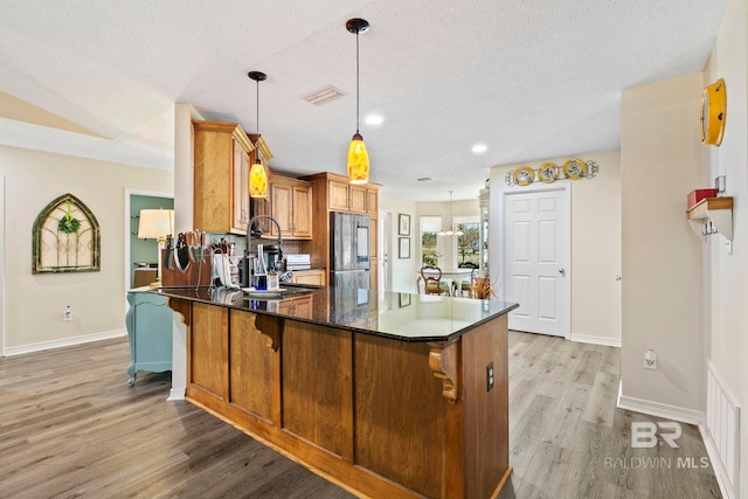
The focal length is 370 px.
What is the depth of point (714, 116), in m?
1.926
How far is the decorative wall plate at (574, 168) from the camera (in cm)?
460.2
